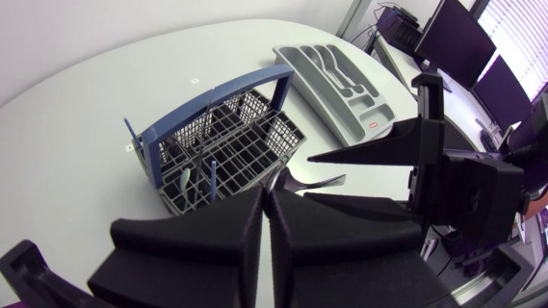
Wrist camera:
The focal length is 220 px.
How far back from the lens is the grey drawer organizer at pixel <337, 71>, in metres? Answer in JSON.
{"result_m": 0.661}
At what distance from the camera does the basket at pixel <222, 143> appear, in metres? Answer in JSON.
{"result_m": 0.289}
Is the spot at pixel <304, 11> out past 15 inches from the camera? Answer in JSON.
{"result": true}
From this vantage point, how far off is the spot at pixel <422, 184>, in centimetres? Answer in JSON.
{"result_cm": 12.7}
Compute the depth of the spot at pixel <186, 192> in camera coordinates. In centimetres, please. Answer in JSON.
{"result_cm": 23.7}
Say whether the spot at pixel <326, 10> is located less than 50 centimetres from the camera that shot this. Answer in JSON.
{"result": false}
